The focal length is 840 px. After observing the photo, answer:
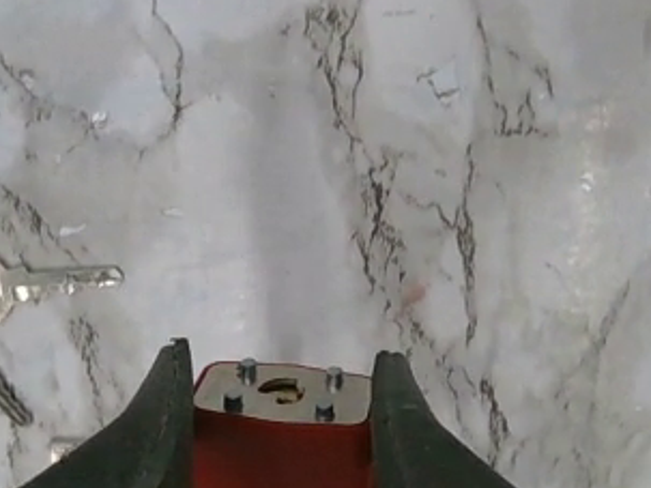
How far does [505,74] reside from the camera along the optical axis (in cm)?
19.0

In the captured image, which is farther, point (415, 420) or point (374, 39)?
point (374, 39)

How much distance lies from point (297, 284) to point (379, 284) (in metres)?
0.02

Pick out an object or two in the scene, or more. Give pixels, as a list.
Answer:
- small red padlock (280, 474)

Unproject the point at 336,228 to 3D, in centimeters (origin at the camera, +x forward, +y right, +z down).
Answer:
(20.0, 0.3, -0.3)

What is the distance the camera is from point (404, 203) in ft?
0.65

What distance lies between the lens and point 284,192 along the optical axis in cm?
19.8

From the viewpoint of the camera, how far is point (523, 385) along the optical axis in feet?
0.68

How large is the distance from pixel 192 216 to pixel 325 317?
40mm

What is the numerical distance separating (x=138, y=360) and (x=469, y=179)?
9.2 centimetres

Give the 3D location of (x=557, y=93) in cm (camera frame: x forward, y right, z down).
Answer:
(19.0, 5.2, -3.4)

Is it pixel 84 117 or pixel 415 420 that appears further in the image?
pixel 84 117

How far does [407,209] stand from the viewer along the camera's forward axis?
0.20 metres

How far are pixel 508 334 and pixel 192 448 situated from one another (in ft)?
0.39

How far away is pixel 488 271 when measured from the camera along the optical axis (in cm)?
20.0

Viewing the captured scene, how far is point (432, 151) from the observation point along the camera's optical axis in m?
0.19

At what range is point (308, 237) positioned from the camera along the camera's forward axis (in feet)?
0.66

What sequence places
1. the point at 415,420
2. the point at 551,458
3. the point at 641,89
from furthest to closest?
the point at 551,458, the point at 641,89, the point at 415,420
